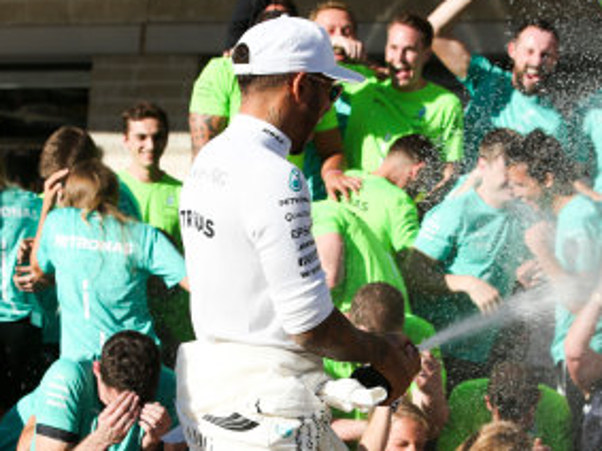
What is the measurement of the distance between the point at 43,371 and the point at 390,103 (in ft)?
6.20

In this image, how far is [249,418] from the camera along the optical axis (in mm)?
7042

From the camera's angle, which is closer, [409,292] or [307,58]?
[307,58]

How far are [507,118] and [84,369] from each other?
10.8ft

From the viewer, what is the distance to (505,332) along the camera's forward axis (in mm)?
12666

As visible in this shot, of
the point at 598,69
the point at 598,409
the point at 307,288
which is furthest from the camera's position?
the point at 598,69

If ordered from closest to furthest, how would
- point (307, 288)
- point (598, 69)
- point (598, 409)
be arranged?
point (307, 288)
point (598, 409)
point (598, 69)

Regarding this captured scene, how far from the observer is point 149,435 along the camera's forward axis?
1141cm

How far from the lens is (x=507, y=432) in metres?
11.9

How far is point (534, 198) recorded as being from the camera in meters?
13.3

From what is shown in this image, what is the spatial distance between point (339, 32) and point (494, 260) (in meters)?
1.77

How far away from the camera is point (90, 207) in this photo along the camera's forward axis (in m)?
13.5

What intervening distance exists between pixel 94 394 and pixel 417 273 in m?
2.15

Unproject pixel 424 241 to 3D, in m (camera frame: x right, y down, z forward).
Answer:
(0.48, 0.06, 13.46)

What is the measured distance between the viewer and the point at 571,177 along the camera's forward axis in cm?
1361

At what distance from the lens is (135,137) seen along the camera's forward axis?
1503 centimetres

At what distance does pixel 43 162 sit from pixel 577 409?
335cm

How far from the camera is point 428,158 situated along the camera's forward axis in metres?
14.1

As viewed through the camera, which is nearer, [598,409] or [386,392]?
[386,392]

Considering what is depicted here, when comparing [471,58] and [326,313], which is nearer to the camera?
[326,313]

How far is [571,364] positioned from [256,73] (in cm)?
551

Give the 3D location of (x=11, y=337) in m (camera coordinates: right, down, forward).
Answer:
(-1.20, 0.46, 14.30)

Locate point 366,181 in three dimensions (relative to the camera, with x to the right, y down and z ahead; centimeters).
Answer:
(26, -17, 1382)
